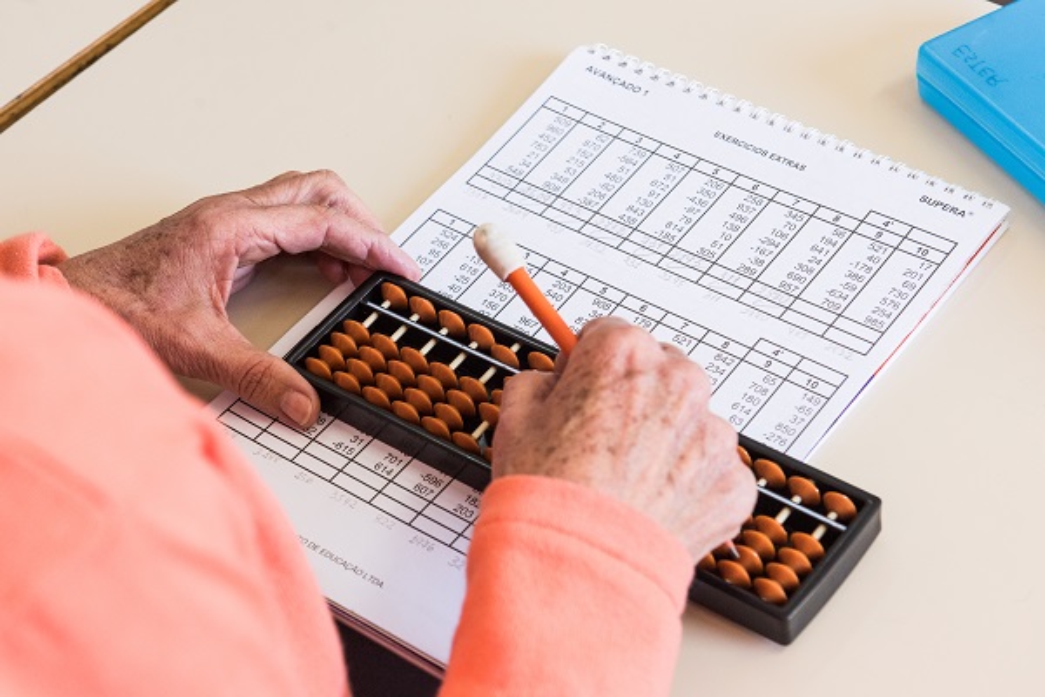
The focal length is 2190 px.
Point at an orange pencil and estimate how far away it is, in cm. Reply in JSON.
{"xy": [521, 281], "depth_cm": 90.0}
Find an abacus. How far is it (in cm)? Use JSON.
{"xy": [458, 410], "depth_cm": 93.3}
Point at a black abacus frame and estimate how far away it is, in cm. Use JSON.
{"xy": [478, 476], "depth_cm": 90.6}
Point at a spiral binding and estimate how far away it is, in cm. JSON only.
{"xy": [779, 121], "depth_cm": 104.8}
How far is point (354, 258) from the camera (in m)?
0.997
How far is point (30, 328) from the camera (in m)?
0.666
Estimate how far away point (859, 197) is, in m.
1.004
